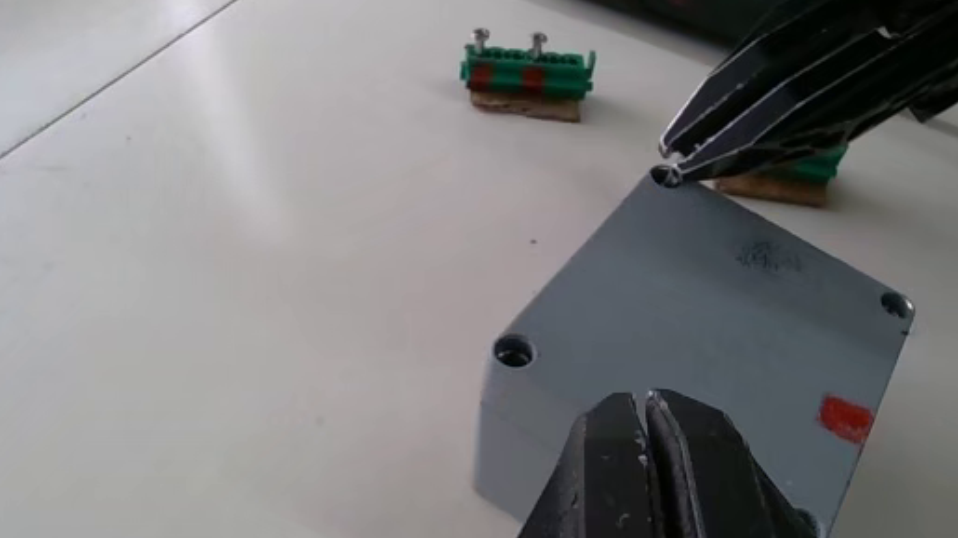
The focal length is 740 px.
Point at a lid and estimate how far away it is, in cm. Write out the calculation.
Pixel: (713, 334)
Edges: (535, 300), (867, 433)
Apparent size = sqrt((867 - 535)**2 + (433 - 300)**2) = 358 px
Physical size ~ 7.3 cm
Depth = focal length * physical size / apparent size = 740 * 7.3 / 358 = 15.1 cm
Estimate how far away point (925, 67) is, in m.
0.164
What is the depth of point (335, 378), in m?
0.199
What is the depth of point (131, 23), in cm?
27.1
